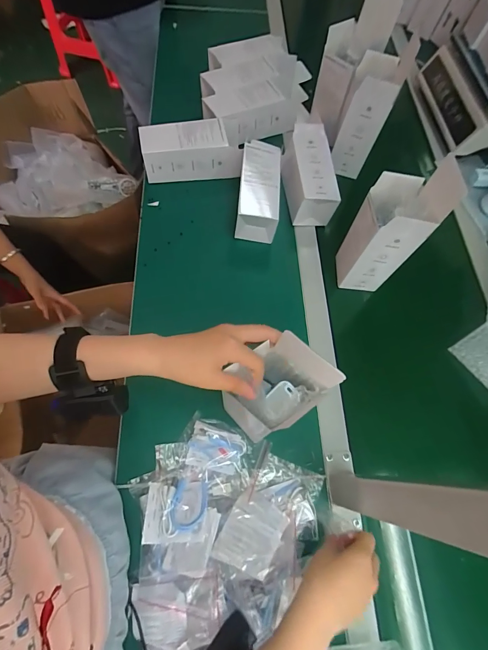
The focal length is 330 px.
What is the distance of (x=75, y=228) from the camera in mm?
934

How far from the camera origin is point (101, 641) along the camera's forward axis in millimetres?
303

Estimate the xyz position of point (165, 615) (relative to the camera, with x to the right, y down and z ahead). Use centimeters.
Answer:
(-8.8, 32.7, 37.3)

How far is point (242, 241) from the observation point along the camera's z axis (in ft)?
2.075

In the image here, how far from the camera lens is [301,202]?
0.596 m

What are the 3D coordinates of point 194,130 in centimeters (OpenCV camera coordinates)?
(-9.7, -38.5, 65.4)

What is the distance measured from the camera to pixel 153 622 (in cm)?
37.5

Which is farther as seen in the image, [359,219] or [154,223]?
[154,223]

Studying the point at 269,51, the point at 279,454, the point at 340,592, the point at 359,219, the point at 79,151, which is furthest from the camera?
the point at 79,151

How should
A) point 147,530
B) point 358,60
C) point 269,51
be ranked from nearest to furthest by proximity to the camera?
point 147,530 → point 358,60 → point 269,51

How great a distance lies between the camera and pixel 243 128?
69.9cm

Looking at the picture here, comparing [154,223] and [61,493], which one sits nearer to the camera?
[61,493]

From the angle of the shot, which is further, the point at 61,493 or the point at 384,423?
the point at 384,423

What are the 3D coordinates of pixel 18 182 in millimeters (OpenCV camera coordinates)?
(-759, -480, 1115)

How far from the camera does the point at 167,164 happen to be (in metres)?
0.636

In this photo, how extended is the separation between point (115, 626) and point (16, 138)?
1.330 metres

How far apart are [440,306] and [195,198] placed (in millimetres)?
516

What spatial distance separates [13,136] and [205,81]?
76.6 cm

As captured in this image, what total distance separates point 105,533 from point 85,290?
0.824 meters

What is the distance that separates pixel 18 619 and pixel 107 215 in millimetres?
929

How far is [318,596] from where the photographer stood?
0.320 metres

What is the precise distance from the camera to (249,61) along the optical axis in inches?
30.55

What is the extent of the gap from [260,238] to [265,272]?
65 millimetres
